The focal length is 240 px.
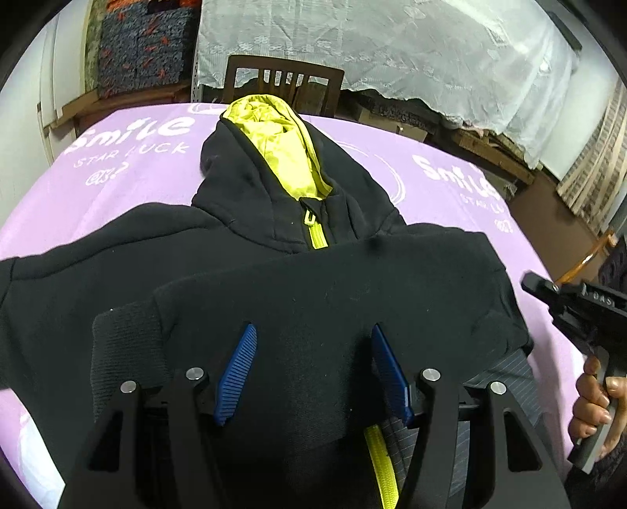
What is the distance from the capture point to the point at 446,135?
0.902 metres

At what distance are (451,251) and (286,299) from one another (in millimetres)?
152

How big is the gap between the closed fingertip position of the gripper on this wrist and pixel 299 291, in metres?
0.022

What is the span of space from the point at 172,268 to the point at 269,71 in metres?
0.704

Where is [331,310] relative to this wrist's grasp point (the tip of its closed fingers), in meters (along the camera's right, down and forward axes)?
(0.009, -0.010, 0.003)

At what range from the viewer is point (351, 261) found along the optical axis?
15.7cm

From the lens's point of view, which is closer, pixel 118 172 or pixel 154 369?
pixel 154 369

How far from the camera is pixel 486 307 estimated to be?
6.62 inches

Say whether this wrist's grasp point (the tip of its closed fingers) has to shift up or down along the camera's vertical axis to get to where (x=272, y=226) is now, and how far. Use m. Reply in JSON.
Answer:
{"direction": "up", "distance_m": 0.063}

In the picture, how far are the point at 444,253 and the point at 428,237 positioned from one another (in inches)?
0.79

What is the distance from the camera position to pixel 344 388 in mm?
111

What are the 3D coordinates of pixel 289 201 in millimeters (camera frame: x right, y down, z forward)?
(-21, -52, 191)

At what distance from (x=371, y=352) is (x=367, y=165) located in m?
0.263

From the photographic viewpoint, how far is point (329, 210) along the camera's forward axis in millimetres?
195

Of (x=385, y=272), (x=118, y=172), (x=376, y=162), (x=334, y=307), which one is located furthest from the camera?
(x=376, y=162)

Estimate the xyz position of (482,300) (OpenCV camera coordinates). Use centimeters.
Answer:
(14.4, 3.0, 17.1)

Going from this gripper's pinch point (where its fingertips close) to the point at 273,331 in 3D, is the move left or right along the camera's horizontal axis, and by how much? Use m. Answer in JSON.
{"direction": "left", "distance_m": 0.021}

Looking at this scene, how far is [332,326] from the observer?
12.8cm

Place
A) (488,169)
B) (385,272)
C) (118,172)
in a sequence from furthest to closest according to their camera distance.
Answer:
1. (488,169)
2. (118,172)
3. (385,272)

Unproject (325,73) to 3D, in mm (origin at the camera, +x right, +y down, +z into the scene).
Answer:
(31, -567, 548)

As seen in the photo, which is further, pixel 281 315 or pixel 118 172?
pixel 118 172

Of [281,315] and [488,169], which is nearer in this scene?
[281,315]

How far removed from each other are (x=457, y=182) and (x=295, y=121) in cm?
31.5

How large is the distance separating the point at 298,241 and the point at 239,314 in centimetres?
7.0

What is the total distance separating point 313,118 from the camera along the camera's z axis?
0.369 m

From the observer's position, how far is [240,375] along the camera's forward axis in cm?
8.9

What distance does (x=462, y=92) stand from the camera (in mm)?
694
